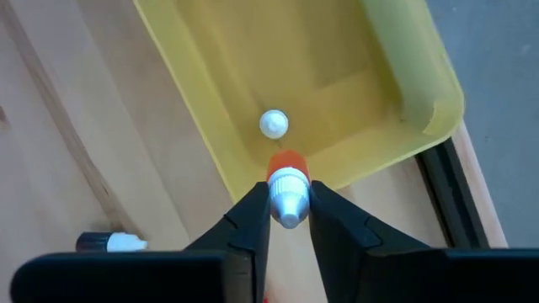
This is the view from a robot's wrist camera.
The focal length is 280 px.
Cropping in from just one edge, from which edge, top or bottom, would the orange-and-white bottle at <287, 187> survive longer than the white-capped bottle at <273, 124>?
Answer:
top
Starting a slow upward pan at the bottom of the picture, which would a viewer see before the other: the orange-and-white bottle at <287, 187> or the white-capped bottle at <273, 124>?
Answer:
the orange-and-white bottle
